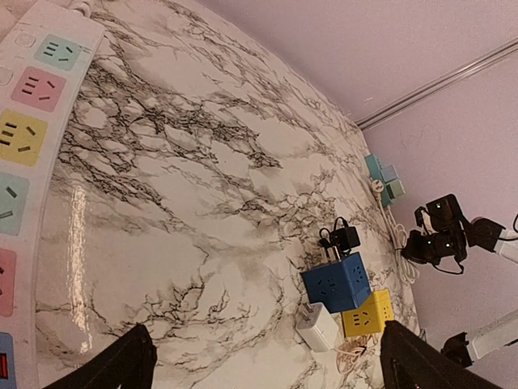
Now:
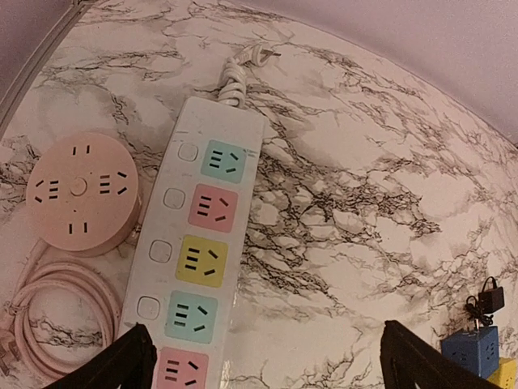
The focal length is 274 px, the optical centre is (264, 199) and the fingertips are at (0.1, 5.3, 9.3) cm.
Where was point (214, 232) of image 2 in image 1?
[36, 109]
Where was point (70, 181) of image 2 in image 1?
out of view
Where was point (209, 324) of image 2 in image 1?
[17, 210]
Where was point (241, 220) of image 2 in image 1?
[65, 103]
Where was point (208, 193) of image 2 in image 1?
[36, 75]
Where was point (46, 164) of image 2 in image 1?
out of view
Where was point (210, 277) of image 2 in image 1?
[23, 154]
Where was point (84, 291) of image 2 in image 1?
out of view
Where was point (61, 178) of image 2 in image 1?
out of view
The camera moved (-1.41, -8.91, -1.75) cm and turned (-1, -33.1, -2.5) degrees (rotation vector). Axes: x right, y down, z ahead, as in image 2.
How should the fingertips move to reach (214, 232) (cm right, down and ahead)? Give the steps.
Same point in image 1: (36, 109)
Lens distortion: too large to triangulate
Estimated depth ~ 20.2 cm
Right of the camera = (x - centre x) * depth / focal length = (214 - 264) * 20.2 / 274 = -3.7 cm
Down from the camera = (y - centre y) * depth / focal length = (232 - 199) * 20.2 / 274 = 2.4 cm
Offset = (right, down, depth) - fingertips = (-3.7, 2.4, 20.2) - (0.1, 5.3, 9.3) = (-3.8, -2.9, 10.9) cm
Would the fingertips close on that exact spot? no
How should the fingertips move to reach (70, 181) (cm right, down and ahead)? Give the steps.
Same point in image 1: out of view, so can't triangulate
Estimated depth ~ 17.8 cm
Right of the camera ~ -15.2 cm
Down from the camera ~ -1.4 cm
Offset = (right, down, depth) - fingertips = (-15.2, -1.4, 17.8) - (0.1, 5.3, 9.3) = (-15.3, -6.7, 8.5) cm
Would the fingertips close on that exact spot? no
